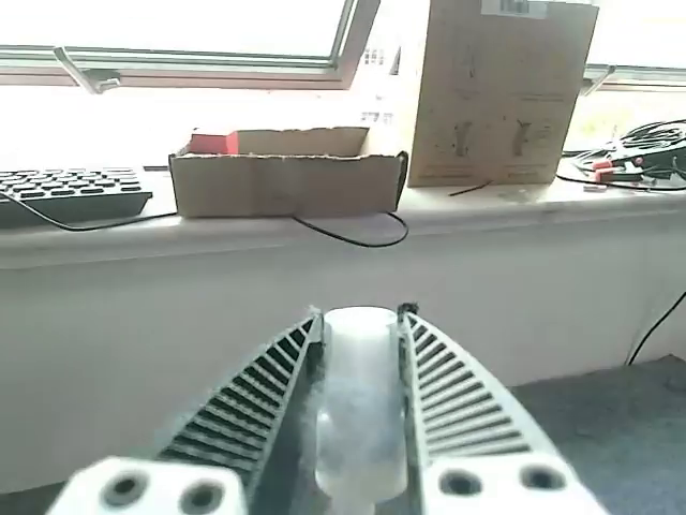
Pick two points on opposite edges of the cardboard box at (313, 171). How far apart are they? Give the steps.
True span ≈ 18.3 cm
Edge pixels: (172, 172), (405, 171)
Apparent span = √((405 - 172)² + (172 - 171)²) = 233 px
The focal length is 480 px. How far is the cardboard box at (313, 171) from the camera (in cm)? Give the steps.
Depth = focal length · true span / apparent span = 480 · 18.3 / 233 = 37.7 cm
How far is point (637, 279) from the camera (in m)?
0.622
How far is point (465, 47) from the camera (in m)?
0.457
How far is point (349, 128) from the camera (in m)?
0.482
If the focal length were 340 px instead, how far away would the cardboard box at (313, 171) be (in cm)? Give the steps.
Depth = focal length · true span / apparent span = 340 · 18.3 / 233 = 26.7 cm
